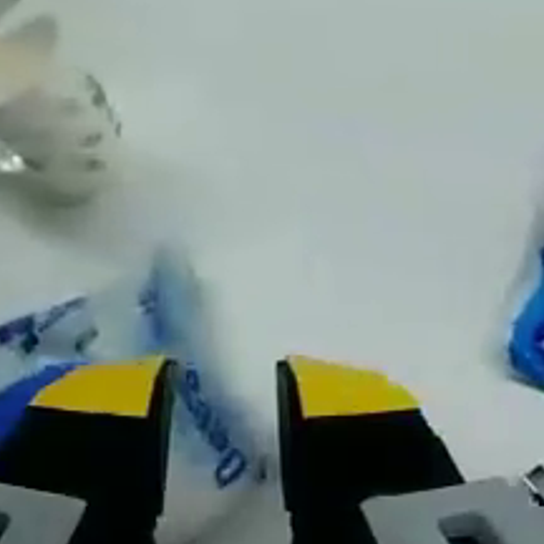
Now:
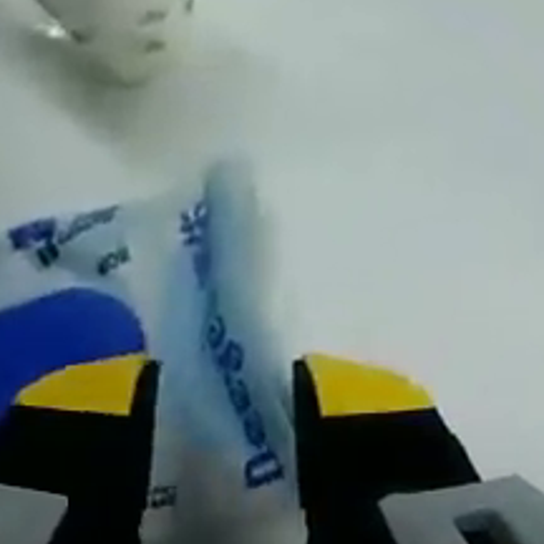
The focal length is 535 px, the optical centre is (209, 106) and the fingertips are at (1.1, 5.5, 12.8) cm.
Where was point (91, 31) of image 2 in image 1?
[43, 159]
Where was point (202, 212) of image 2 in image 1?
[153, 289]
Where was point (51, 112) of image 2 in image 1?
[14, 230]
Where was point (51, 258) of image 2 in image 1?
[33, 346]
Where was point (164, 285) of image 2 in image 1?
[131, 350]
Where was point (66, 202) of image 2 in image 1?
[40, 300]
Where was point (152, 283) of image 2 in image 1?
[120, 350]
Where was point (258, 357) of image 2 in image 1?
[218, 393]
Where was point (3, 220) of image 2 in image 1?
out of view
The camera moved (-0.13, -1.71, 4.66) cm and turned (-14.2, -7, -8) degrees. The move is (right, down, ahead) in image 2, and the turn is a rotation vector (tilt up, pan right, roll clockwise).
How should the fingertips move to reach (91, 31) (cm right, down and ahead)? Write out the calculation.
Match in image 1: (43, 159)
Lens distortion: too large to triangulate
Depth ~ 20.7 cm
Right of the camera ~ -4.7 cm
Down from the camera ~ -3.0 cm
From the fingertips = (right, down, depth) - fingertips = (-4.7, -3.0, 20.7) - (1.1, 5.5, 12.8) = (-5.8, -8.5, 7.9) cm
Would the fingertips close on that exact spot? no
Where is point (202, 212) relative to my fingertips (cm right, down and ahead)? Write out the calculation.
Match in image 1: (153, 289)
Lens distortion: too large to triangulate
Depth ~ 16.5 cm
Right of the camera = (x - centre x) * depth / focal length = (202 - 209) * 16.5 / 535 = -0.2 cm
Down from the camera = (y - centre y) * depth / focal length = (212 - 106) * 16.5 / 535 = 3.3 cm
From the fingertips = (right, down, depth) - fingertips = (-0.2, 3.3, 16.5) - (1.1, 5.5, 12.8) = (-1.3, -2.2, 3.7) cm
Would the fingertips close on that exact spot? no
